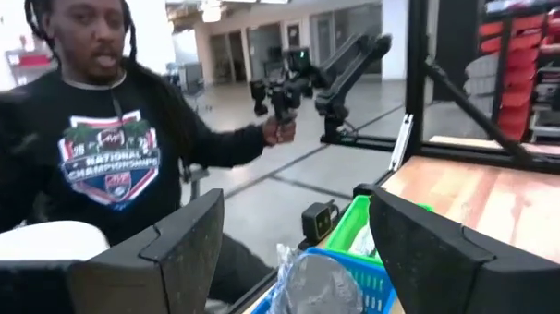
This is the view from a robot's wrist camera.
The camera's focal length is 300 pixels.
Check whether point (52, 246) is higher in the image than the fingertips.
No.
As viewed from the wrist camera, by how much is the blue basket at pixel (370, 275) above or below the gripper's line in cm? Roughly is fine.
19 cm down.
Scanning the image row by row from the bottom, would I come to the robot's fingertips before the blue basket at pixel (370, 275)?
No.
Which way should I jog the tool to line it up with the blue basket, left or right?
Right.
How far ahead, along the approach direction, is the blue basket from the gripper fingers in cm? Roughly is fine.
16 cm.
